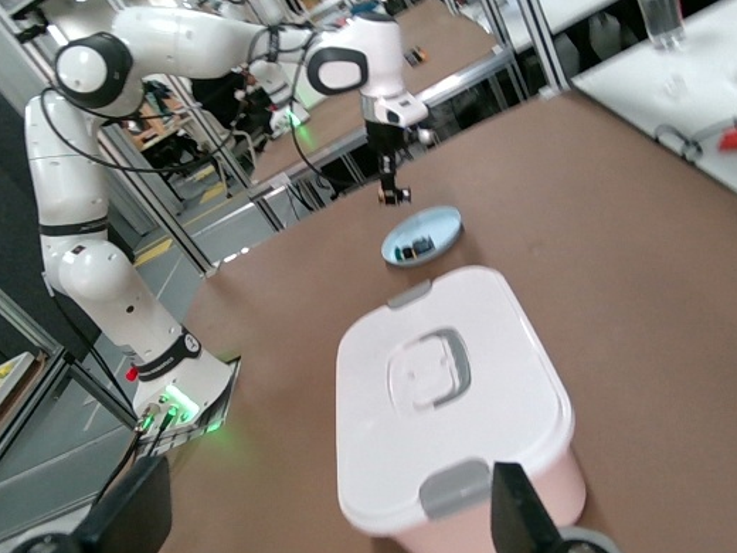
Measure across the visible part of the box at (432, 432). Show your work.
Physical size ≈ 23.3 cm
Opposite edges: (338, 476), (557, 376)
Size in the image = √((557 - 338)² + (476 - 376)²) = 241 px
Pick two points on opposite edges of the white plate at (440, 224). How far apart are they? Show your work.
Physical size ≈ 18.1 cm
Opposite edges: (383, 257), (460, 218)
Size in the image = √((460 - 383)² + (257 - 218)²) = 86 px
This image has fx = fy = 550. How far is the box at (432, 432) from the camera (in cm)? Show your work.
Depth = focal length × physical size / size in the image = 550 × 23.3 / 241 = 53.2 cm
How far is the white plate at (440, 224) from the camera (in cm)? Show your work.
Depth = focal length × physical size / size in the image = 550 × 18.1 / 86 = 115.8 cm
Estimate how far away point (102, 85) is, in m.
0.820
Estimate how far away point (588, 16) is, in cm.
197.9
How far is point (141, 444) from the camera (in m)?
1.087
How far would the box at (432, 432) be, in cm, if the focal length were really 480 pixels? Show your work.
Depth = focal length × physical size / size in the image = 480 × 23.3 / 241 = 46.4 cm
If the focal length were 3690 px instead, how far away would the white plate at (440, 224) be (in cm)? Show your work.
Depth = focal length × physical size / size in the image = 3690 × 18.1 / 86 = 776.6 cm
